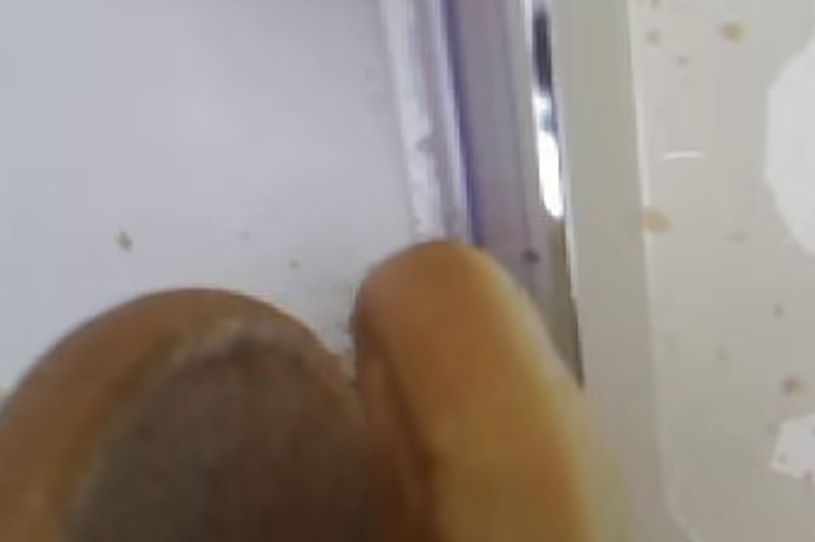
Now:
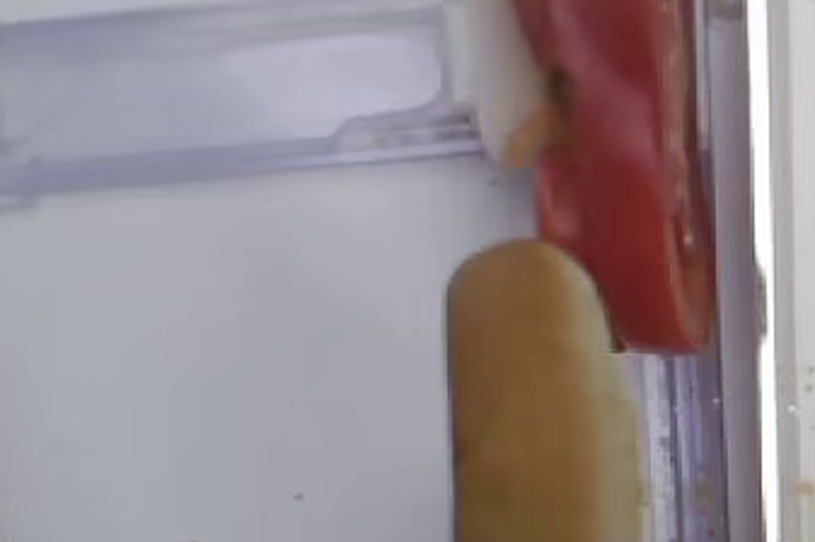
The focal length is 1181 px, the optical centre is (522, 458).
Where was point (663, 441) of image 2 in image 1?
[420, 140]
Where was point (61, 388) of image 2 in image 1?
out of view
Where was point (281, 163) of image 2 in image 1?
out of view
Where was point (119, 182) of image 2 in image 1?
out of view
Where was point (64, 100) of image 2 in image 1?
out of view
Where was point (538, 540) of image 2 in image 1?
moved
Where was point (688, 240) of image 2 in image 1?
out of view
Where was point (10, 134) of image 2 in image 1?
out of view
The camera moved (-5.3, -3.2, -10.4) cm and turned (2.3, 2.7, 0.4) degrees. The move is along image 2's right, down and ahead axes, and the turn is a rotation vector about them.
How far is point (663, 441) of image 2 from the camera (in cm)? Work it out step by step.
Same point in image 1: (420, 140)
Lens distortion: small
With the camera's turn undone = (420, 140) rotated by (-2.3, -2.7, -0.4) degrees = (363, 190)
Disparity in x = 363 − 663 = -300 px
Pixels from centre = 363 − 522 = -159 px
Depth = (focal length × move right − pixels from centre × move ahead) / disparity = (1181 × (-5.3) − (-159) × (-10.4)) / (-300) = (-6259.3 − 1653.6) / (-300) = -7912.9 / (-300) = 26.4 cm
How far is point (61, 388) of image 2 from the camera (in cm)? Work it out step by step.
Same point in image 1: out of view, so can't triangulate
Depth by eye ≈ 27.0 cm
